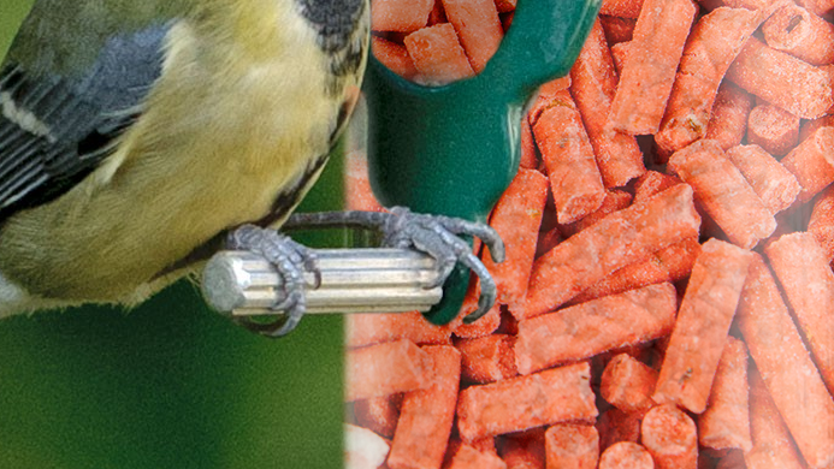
Please work out how wide the metal perch bar is. Measure in centimetres.

0.8 centimetres

